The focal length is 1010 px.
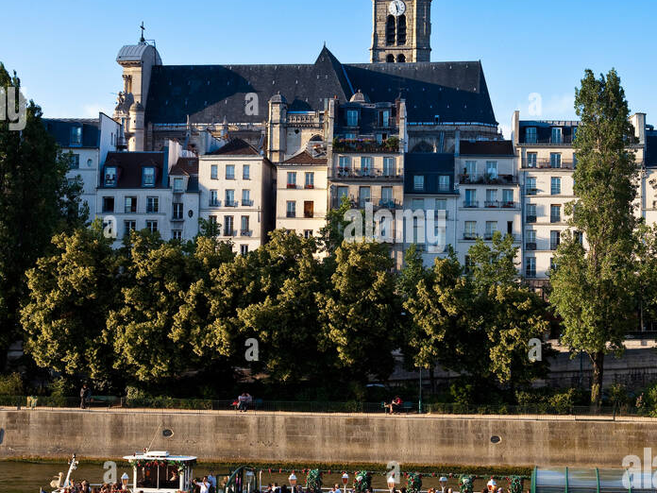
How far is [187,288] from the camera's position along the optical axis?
185 ft

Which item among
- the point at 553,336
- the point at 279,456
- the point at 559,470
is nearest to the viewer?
the point at 559,470

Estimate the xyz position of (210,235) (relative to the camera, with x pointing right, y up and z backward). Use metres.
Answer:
(-8.23, 0.75, -71.55)

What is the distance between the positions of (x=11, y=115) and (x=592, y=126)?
34047 millimetres

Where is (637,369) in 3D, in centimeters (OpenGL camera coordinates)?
(1876, -747, -5978)

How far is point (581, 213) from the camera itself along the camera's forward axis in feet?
176

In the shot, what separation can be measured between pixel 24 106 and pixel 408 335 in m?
27.6

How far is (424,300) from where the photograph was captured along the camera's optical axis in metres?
54.0

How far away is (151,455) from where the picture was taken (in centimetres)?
4032

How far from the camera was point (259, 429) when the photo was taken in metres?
52.5

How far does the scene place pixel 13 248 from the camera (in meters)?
60.7

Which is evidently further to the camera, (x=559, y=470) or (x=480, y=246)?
(x=480, y=246)

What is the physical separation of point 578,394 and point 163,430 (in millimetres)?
22141

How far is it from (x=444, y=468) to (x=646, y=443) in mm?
10181

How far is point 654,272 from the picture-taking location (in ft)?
167

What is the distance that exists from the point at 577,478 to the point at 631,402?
60.3 feet

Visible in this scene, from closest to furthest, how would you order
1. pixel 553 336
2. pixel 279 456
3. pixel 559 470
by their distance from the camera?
1. pixel 559 470
2. pixel 279 456
3. pixel 553 336

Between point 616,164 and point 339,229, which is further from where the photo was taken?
point 339,229

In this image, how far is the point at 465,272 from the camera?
7452 centimetres

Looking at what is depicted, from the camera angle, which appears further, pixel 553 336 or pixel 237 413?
pixel 553 336

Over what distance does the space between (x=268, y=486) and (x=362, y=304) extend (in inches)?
548

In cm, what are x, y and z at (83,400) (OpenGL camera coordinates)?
(-1309, -829, -5470)

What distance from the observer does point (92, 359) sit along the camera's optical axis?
55893 mm
